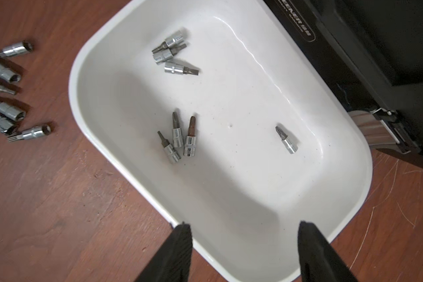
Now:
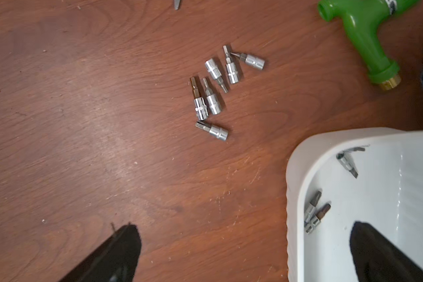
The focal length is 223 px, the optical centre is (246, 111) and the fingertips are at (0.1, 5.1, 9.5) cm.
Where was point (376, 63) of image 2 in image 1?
out of view
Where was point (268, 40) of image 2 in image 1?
[20, 21]
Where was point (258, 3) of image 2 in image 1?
out of view
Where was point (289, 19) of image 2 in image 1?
out of view
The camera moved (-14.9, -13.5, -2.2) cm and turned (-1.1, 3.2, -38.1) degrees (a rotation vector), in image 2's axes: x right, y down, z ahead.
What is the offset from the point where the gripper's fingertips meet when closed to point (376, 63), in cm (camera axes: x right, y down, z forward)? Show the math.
In image 1: out of view, so can't triangulate
Estimated depth ≈ 21.6 cm
Right of the camera ≈ 12.7 cm
Down from the camera ≈ -4.3 cm
Offset = (right, down, depth) - fingertips = (12.7, -4.3, 21.6) - (0.1, 5.1, 9.5) = (12.6, -9.4, 12.1) cm
If I closed now, would that point be between the fingertips? no
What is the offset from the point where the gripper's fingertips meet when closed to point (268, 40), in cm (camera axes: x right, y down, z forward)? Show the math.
In image 1: (20, 21)
Lens distortion: small
Without the rotation = (20, 21) rotated by (1.1, -3.2, 38.1) degrees = (105, -121)
Shift in x = 105 - 268 = -163 px
Pixels from centre = 105 - 246 = -141 px
Depth = (focal length * move right - pixels from centre * move ahead) / shift = (223 * (-14.9) - (-141) * (-2.2)) / (-163) = (-3322.7 - 310.2) / (-163) = -3632.9 / (-163) = 22.3 cm
Right of the camera ≈ 2.2 cm
Down from the camera ≈ -6.6 cm
Offset = (right, down, depth) - fingertips = (2.2, -6.6, 22.3) - (0.1, 5.1, 9.5) = (2.1, -11.7, 12.8) cm
If I closed now, would that point be between the fingertips? no
